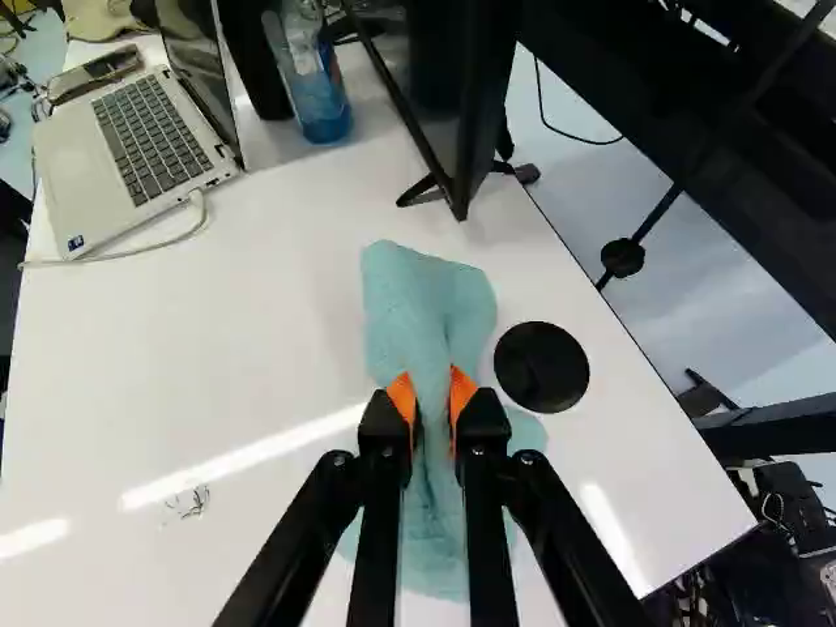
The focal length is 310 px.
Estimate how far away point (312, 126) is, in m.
0.40
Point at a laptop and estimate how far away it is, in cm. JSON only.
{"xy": [123, 153], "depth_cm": 40.6}
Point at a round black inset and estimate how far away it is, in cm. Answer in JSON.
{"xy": [541, 365], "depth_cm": 29.5}
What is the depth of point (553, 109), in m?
1.62
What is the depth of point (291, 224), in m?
0.37
